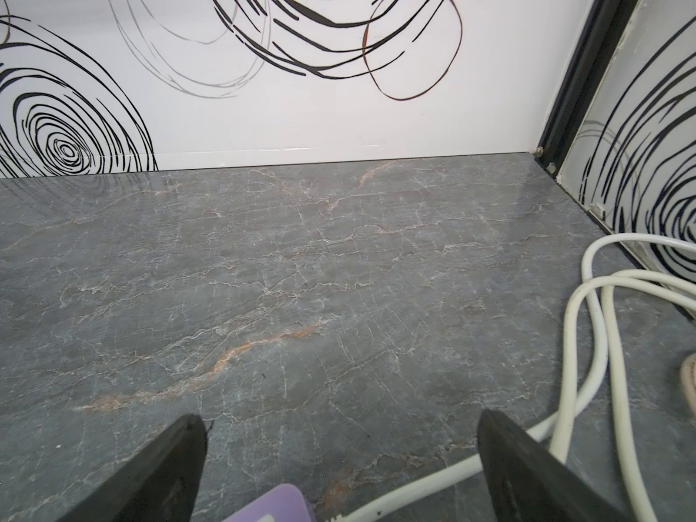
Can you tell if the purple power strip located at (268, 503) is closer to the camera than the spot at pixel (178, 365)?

Yes.

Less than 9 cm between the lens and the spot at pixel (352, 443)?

No.

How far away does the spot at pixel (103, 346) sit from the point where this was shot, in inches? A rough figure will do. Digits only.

9

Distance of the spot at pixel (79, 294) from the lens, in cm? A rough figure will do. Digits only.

27

